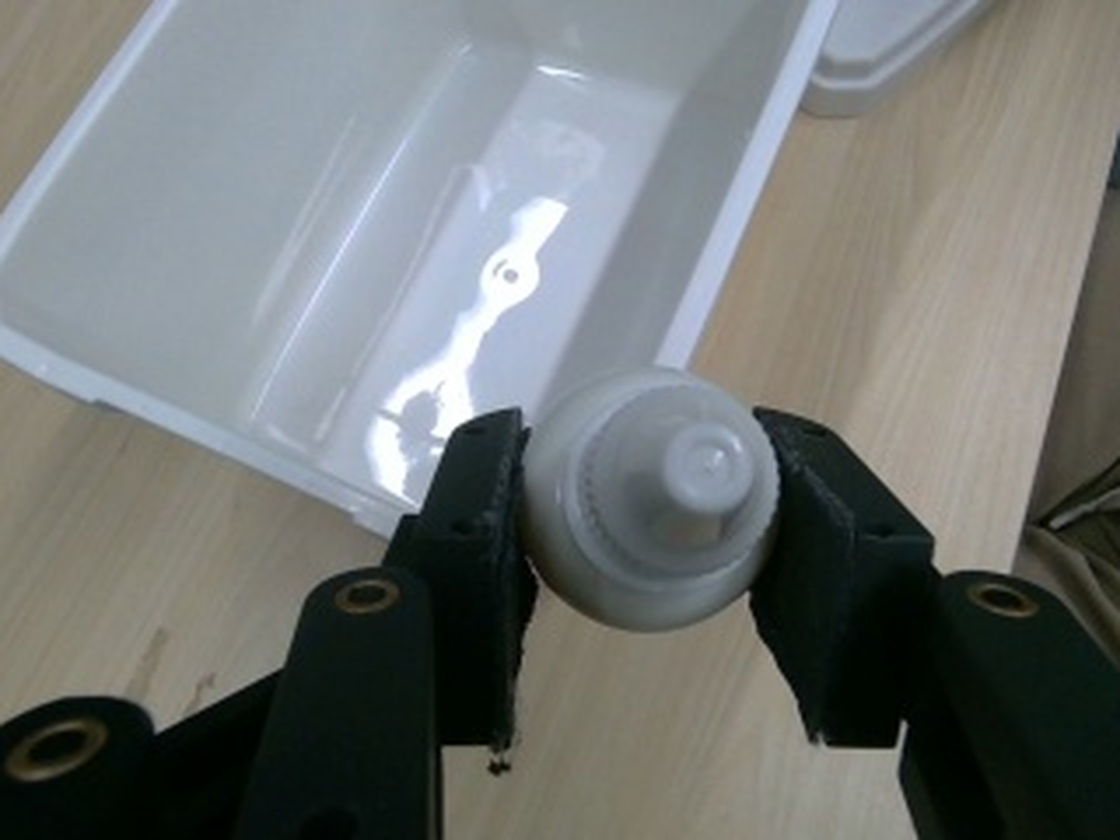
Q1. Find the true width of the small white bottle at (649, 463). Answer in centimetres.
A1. The width across the small white bottle at (649, 463) works out to 2.8 centimetres.

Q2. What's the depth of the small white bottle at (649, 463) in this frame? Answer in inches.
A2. In camera coordinates, the small white bottle at (649, 463) has a depth of 3.0 inches.

